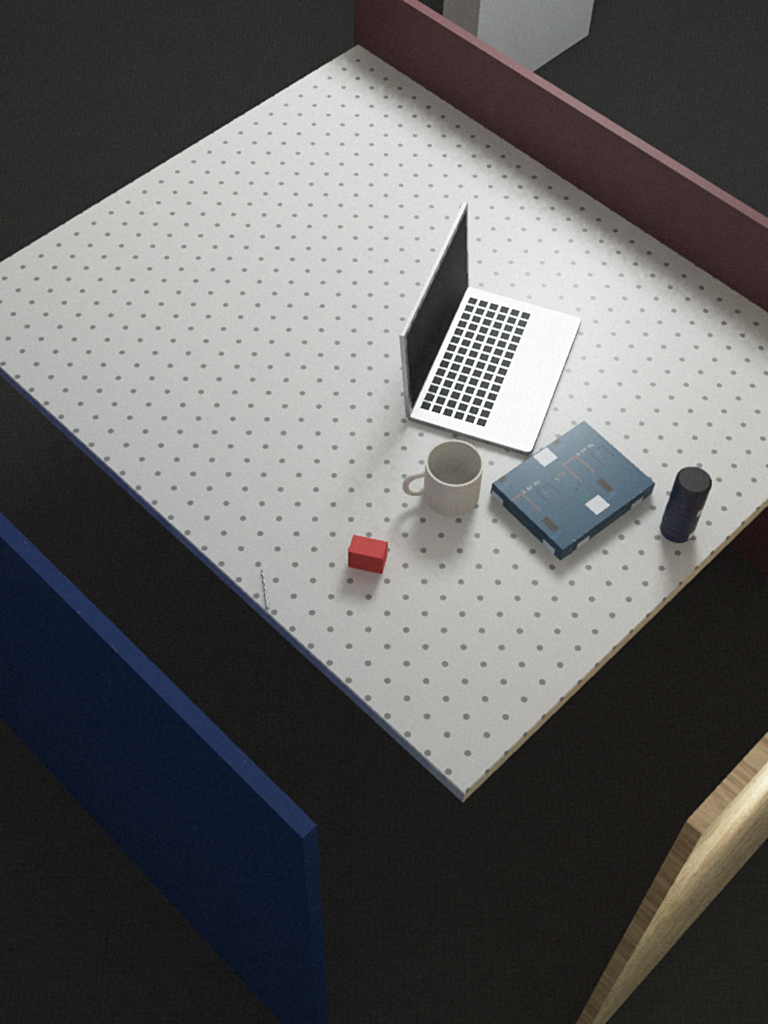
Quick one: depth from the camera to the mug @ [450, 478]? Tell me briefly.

Its depth is about 2.13 metres.

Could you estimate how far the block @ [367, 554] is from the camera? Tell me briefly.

Somewhere near 2.00 metres.

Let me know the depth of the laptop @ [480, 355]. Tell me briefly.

Approximately 2.26 metres.

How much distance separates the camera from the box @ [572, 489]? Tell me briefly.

Estimated at 2.09 metres.

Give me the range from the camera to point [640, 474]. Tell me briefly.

About 2.11 metres.

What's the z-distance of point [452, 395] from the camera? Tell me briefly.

Somewhere near 2.21 metres.

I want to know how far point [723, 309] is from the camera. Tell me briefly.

It's 2.35 metres away.

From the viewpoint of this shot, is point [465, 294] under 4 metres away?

yes

